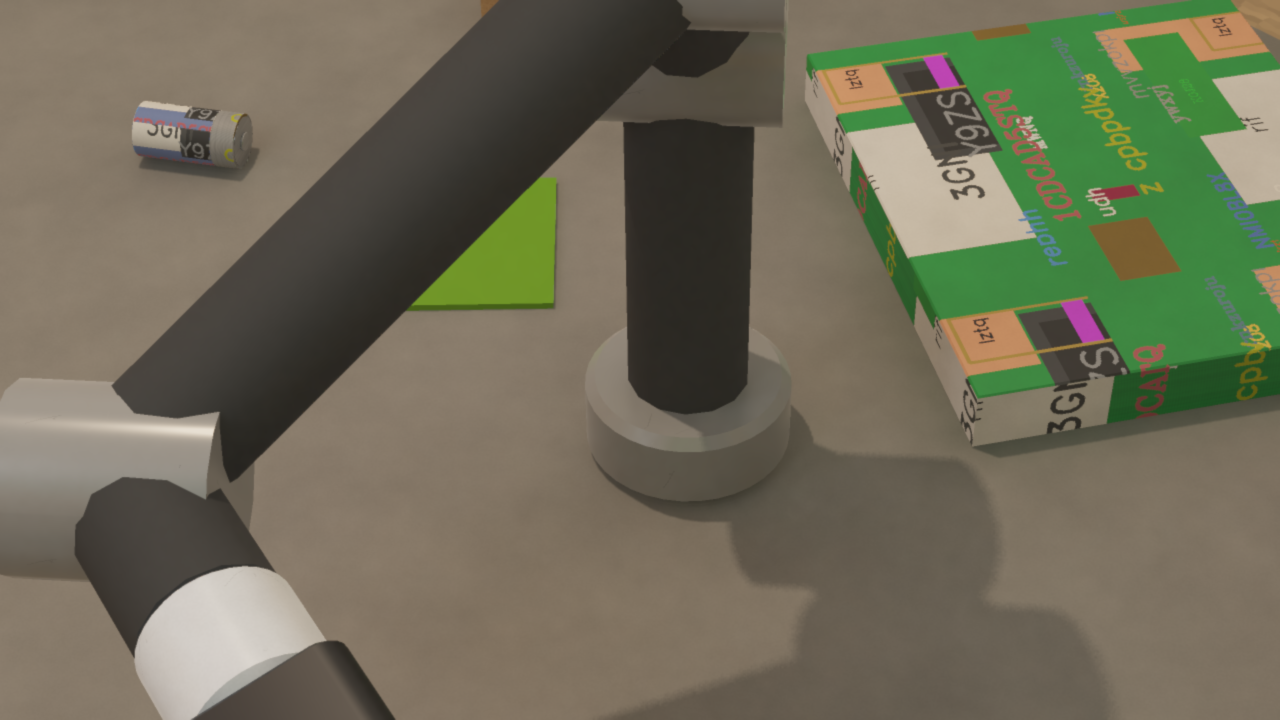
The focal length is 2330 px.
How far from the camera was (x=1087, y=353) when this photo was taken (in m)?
0.947

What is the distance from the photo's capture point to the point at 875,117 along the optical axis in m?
1.069

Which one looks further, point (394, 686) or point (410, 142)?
point (394, 686)

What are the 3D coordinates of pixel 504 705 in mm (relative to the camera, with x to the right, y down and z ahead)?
(-49, 126, 849)

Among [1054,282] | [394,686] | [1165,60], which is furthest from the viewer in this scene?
[1165,60]

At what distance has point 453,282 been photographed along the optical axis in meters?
1.023

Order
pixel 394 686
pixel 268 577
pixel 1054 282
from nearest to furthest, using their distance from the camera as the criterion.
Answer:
pixel 268 577 → pixel 394 686 → pixel 1054 282

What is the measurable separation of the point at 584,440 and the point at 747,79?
0.692 ft

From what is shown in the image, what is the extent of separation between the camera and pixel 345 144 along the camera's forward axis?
1.105 m

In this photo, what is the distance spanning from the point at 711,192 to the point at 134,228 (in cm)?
33.6

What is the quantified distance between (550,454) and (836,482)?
116 millimetres

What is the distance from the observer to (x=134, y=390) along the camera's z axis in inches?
28.05

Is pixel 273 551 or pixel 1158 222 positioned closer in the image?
pixel 273 551

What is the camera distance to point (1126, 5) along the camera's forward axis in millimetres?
1186

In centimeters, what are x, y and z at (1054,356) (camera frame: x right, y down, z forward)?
(16.8, -0.1, 94.5)

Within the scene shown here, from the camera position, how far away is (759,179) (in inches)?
42.57

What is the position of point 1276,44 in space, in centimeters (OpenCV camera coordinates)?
(31.7, -15.7, 115.9)

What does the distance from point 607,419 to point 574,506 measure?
3.8cm

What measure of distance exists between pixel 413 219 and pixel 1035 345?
1.097 ft

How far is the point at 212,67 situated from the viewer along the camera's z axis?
1.154m

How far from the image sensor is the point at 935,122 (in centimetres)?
106.6

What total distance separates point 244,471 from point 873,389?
0.327 m
